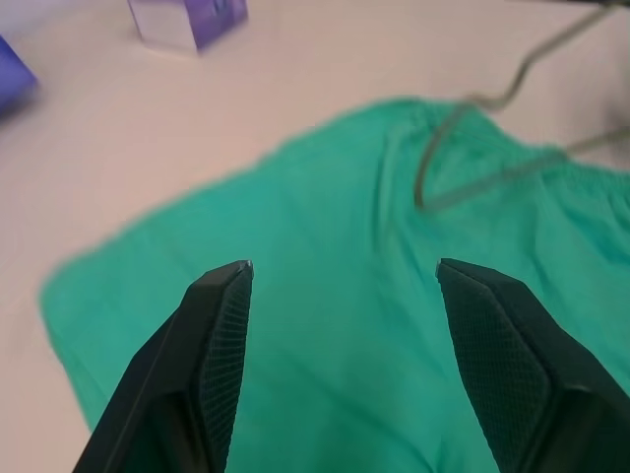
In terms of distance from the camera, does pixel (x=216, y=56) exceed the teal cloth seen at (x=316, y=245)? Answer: Yes
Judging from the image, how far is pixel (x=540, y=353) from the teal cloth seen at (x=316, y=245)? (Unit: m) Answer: Approximately 0.206 m
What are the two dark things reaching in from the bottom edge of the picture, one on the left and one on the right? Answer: They are the two fingers of the gripper.
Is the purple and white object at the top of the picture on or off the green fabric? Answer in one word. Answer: Off
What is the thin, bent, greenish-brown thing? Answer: It looks like a bent wire or a cord.
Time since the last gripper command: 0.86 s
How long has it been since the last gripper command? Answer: It has been 0.86 s since the last gripper command.
